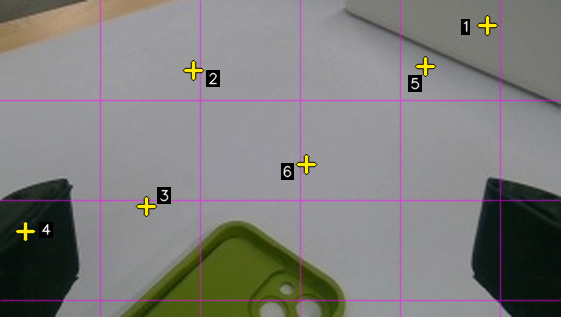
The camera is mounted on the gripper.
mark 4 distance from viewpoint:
2.6 in
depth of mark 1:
15.0 in
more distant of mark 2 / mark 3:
Mark 2
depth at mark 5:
15.9 in
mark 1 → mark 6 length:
8.6 in
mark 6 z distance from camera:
11.2 in
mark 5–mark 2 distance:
8.4 in
